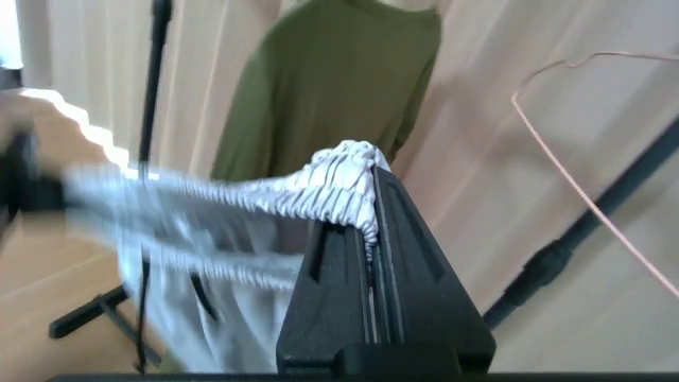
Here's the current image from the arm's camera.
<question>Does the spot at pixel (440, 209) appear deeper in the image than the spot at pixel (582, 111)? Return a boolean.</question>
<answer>True</answer>
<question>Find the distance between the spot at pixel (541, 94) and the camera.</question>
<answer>532 millimeters</answer>
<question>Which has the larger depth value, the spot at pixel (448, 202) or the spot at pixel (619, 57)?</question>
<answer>The spot at pixel (448, 202)</answer>
